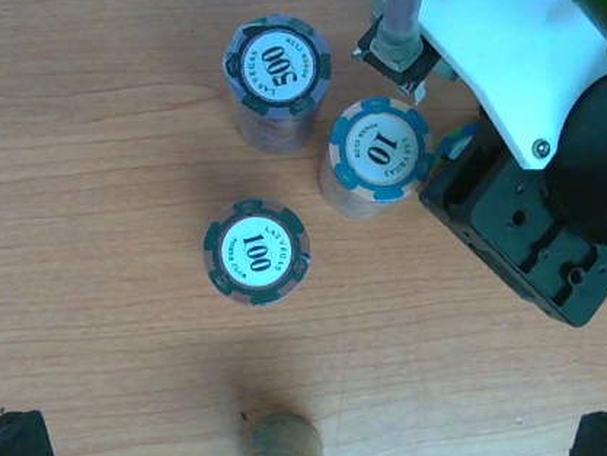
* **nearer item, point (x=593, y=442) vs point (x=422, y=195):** Point (x=593, y=442)
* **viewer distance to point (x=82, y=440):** 268 mm
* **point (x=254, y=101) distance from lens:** 215 mm
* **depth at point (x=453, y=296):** 282 mm
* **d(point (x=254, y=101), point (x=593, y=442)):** 164 mm
